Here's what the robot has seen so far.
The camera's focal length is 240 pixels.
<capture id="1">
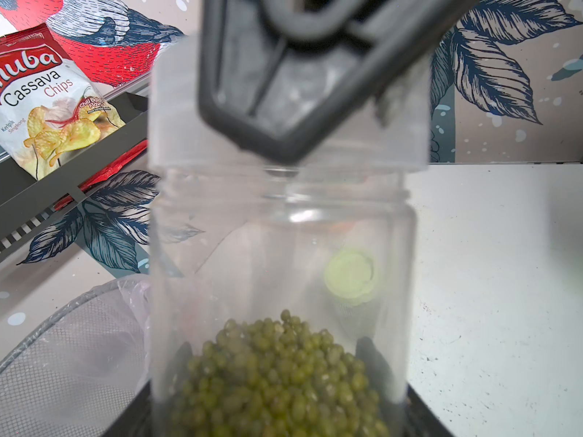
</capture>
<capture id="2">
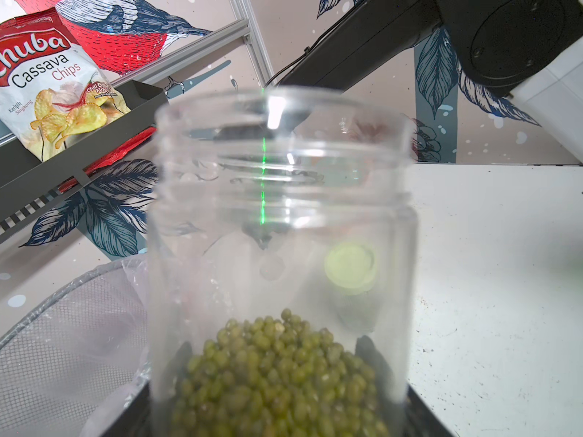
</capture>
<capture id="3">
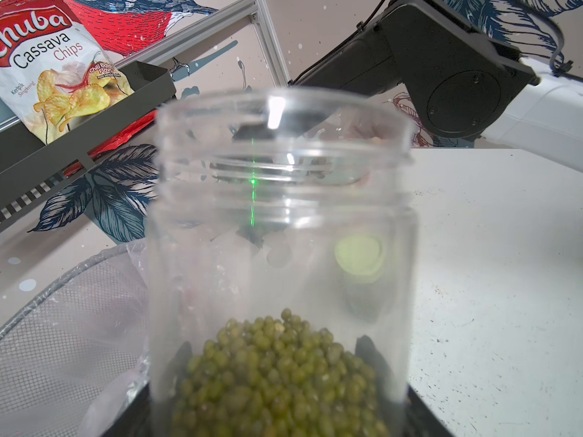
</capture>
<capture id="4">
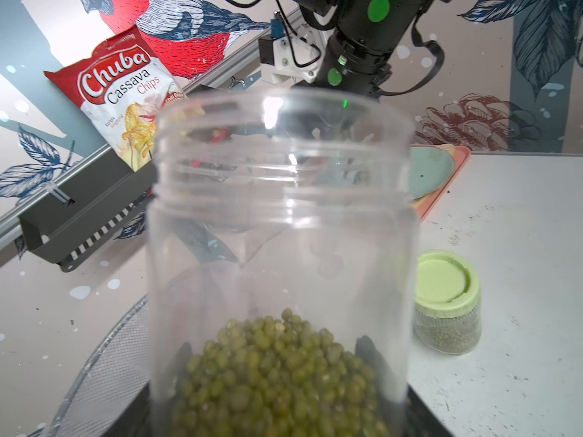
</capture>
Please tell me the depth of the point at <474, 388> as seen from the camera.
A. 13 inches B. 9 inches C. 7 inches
A. 13 inches
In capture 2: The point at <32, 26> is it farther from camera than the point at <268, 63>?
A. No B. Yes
A. No
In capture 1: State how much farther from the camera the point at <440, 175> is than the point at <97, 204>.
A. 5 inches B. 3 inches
B. 3 inches
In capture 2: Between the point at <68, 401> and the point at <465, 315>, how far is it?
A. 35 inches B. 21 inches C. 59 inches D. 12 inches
B. 21 inches
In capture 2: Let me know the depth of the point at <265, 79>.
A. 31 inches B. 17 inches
A. 31 inches
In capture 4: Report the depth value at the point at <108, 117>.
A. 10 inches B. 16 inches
B. 16 inches
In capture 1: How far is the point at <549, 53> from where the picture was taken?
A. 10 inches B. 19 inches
B. 19 inches
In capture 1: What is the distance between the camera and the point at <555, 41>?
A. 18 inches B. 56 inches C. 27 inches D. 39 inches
A. 18 inches
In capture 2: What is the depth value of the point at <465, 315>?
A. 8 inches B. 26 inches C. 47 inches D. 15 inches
D. 15 inches
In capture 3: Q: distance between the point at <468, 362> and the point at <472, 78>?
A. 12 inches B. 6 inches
A. 12 inches
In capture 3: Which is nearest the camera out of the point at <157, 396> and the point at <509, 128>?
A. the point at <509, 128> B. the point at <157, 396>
B. the point at <157, 396>
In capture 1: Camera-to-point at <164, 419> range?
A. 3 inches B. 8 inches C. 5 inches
A. 3 inches
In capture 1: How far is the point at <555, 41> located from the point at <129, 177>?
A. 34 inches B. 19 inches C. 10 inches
A. 34 inches
